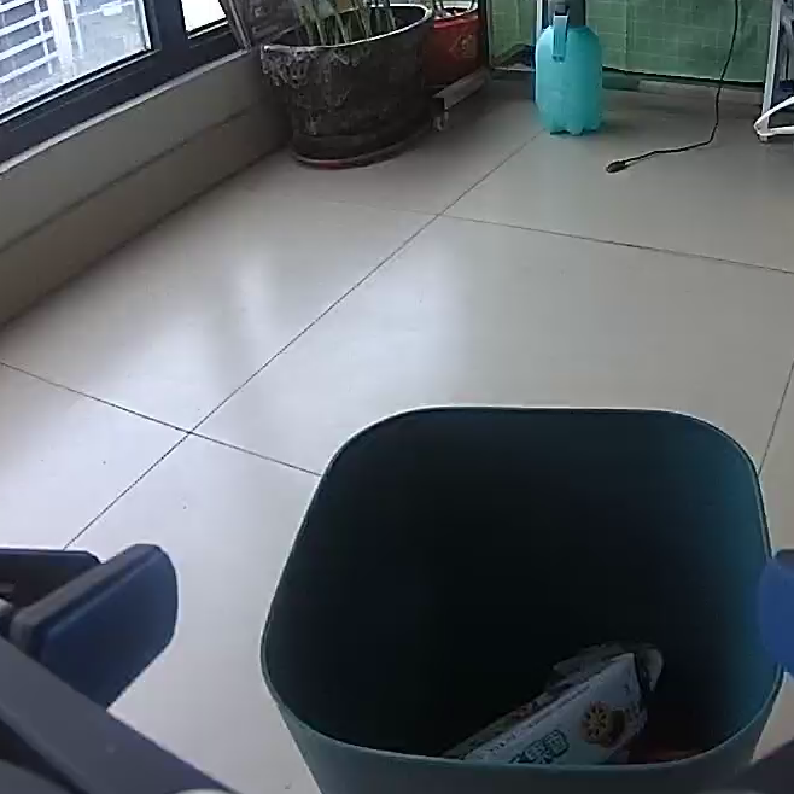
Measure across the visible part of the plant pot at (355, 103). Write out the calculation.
Physical span ≈ 24.9 cm
Edge pixels: (285, 107), (422, 73)
Span in the image = √((422 − 285)² + (107 − 73)²) = 141 px
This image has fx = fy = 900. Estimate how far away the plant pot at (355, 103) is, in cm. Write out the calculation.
Distance = focal length × physical span / span in the image = 900 × 24.9 / 141 = 158.9 cm
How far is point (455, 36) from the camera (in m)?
1.66
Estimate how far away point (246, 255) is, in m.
1.25
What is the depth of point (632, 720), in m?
0.48
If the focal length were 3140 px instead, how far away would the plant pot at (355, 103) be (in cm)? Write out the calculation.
Distance = focal length × physical span / span in the image = 3140 × 24.9 / 141 = 554.5 cm
